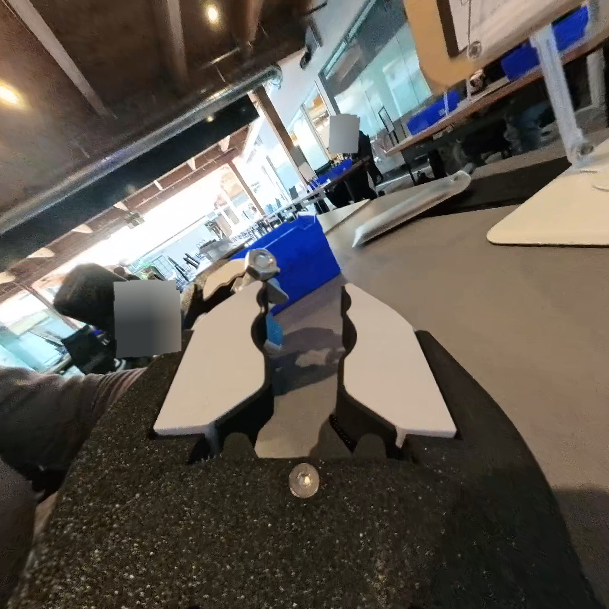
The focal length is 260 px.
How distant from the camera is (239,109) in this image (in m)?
4.780

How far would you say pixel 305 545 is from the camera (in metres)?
0.041

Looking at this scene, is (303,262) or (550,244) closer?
(550,244)

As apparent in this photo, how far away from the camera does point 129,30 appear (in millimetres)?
3066

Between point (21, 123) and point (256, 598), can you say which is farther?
point (21, 123)

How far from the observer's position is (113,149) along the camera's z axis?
12.714 ft

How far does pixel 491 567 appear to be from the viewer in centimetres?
3.9

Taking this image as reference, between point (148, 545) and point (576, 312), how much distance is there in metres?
0.222

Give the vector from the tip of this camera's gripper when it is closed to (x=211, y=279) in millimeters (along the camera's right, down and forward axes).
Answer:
(-79, -11, 76)

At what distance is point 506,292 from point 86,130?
549.4cm

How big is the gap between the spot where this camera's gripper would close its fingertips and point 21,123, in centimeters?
515.8

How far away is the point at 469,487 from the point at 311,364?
213mm

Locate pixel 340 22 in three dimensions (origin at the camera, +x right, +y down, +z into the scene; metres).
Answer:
(0.568, -4.404, 3.993)

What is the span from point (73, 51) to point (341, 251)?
4504 mm

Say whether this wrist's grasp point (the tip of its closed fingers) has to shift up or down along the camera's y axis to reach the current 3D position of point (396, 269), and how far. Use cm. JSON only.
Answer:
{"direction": "up", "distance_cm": 3.5}

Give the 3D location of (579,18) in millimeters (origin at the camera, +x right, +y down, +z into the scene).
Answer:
(1263, -1311, 1172)

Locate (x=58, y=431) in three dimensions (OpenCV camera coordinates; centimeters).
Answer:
(-31.2, 16.1, 32.4)

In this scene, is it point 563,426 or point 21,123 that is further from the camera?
point 21,123

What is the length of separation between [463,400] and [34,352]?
6.979 m

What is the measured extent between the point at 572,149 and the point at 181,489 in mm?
414

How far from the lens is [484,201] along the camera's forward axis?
0.342 metres

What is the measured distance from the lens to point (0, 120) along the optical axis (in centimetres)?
300.0

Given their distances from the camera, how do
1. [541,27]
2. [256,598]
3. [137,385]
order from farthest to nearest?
[541,27] > [137,385] > [256,598]

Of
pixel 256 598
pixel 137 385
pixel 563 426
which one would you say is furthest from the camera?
pixel 563 426

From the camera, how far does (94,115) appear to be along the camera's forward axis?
3.700 m

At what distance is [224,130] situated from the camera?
4769 mm

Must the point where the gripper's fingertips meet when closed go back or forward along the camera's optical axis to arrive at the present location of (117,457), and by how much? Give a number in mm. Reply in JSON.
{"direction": "back", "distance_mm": 87}
